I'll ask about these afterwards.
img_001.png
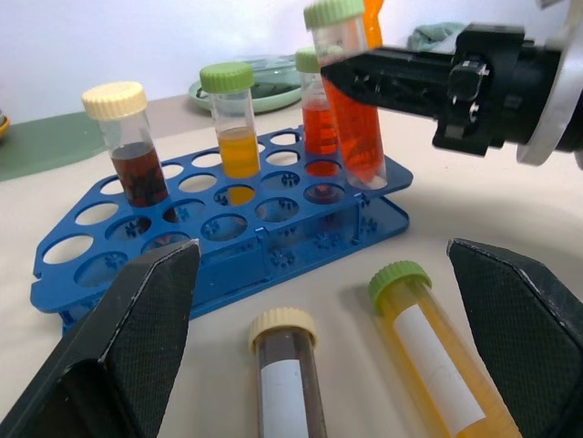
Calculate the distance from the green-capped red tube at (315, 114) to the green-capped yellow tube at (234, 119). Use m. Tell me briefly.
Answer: Roughly 0.064 m.
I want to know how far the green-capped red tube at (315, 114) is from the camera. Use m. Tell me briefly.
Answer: 0.270 m.
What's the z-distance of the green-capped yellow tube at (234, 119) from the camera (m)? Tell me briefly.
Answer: Estimated at 0.240 m.
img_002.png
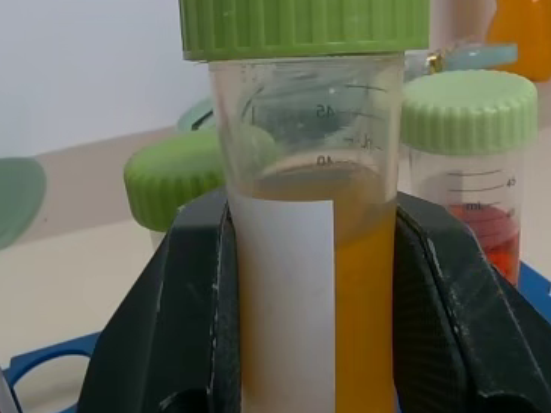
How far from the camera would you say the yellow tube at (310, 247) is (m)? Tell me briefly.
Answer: Depth: 0.078 m.
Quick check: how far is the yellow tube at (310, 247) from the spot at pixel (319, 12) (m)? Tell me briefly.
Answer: 0.029 m
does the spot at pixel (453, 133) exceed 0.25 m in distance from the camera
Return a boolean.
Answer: false
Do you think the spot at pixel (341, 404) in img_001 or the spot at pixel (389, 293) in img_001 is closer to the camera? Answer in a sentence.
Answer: The spot at pixel (341, 404) in img_001 is nearer.
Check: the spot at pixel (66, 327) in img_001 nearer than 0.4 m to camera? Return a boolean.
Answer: true
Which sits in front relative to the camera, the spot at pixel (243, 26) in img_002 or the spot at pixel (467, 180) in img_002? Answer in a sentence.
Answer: The spot at pixel (243, 26) in img_002 is closer.
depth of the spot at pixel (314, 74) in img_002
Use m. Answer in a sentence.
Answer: It's about 0.073 m away.
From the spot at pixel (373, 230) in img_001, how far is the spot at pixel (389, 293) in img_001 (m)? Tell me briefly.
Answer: Just about 0.081 m.
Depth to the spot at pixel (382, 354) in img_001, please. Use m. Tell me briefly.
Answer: Around 0.188 m.
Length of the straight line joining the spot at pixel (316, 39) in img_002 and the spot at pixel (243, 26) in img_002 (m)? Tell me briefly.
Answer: Best guess: 0.009 m.
